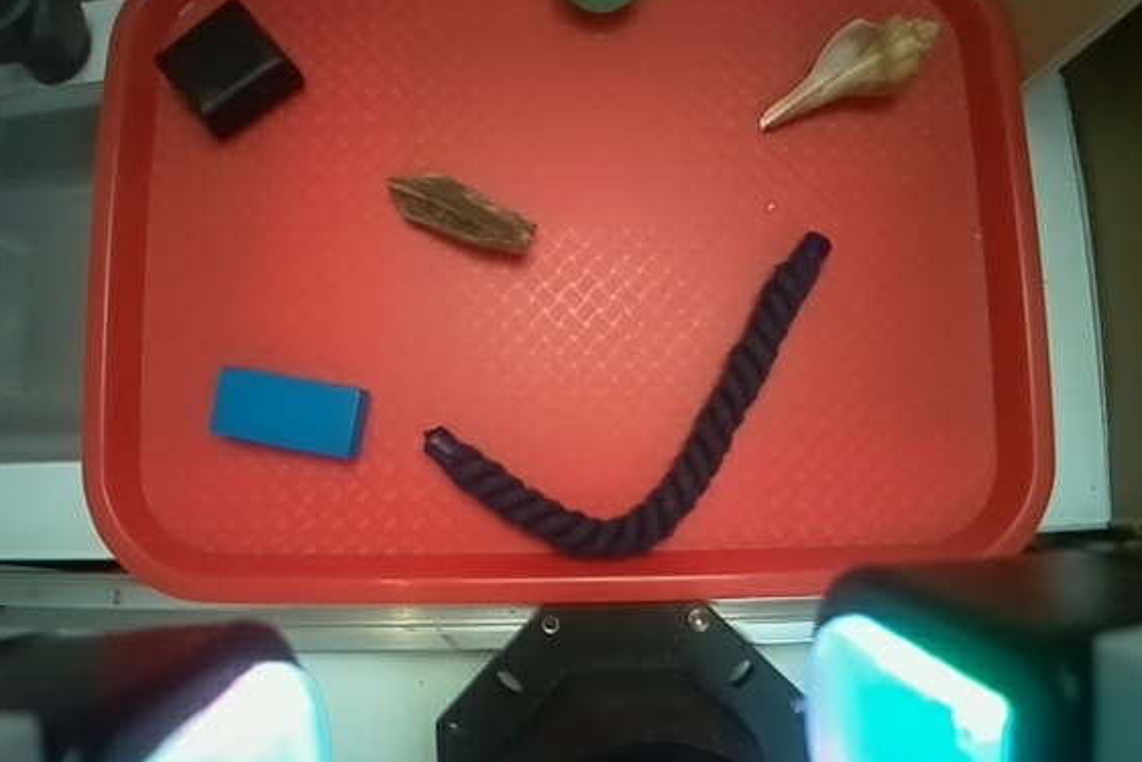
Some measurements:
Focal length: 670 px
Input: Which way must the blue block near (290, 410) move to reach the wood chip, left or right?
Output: right
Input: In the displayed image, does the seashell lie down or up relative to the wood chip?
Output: up
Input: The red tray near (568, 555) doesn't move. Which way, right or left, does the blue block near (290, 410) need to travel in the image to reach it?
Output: right
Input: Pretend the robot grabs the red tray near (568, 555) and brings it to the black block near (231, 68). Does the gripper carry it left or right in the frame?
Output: left
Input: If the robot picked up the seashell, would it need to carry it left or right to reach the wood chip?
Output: left
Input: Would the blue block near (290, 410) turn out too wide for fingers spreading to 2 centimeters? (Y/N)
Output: Y
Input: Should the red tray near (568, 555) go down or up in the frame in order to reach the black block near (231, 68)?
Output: up
